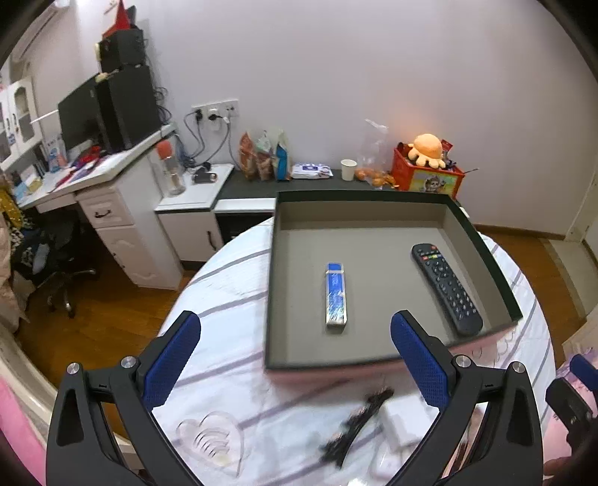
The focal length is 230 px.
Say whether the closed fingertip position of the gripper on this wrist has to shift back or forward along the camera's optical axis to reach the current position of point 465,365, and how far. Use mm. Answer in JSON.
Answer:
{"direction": "back", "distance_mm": 72}

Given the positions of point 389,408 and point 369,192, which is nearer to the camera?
point 389,408

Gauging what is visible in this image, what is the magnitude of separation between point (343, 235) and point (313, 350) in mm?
174

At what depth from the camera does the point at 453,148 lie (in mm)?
963

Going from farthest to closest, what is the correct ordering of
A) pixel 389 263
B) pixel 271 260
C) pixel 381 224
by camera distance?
pixel 381 224
pixel 389 263
pixel 271 260

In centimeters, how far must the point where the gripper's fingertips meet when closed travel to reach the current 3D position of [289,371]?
6.8

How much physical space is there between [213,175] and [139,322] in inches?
34.12

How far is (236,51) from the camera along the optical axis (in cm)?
74.1

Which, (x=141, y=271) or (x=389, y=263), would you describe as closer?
(x=389, y=263)

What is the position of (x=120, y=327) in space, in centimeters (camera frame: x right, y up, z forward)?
(-95.7, -45.1, 95.7)

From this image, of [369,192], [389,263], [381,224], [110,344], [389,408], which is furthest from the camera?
[110,344]

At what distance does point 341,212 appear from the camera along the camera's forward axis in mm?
337

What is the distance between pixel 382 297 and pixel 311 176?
0.892m

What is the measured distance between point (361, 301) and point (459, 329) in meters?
0.125

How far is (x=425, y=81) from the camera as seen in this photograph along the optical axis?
75.2cm

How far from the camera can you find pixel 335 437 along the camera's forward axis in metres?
0.150

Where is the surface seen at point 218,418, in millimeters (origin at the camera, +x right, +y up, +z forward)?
(-70, -162, 163)

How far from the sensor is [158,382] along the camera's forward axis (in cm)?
6.1

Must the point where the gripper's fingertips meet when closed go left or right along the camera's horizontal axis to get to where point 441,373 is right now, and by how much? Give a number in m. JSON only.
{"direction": "right", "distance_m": 0.052}

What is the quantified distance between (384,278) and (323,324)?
0.100 metres

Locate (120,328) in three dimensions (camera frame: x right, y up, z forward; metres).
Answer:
(-0.959, -0.455, 0.954)

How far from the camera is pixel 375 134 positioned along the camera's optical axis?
0.896m

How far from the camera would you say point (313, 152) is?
3.596 ft

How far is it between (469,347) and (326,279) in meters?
0.183

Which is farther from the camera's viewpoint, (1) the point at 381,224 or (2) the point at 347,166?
(2) the point at 347,166

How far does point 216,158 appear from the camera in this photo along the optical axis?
1.135m

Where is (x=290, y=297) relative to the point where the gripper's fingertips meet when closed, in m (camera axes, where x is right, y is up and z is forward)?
(-0.002, -0.024, 0.131)
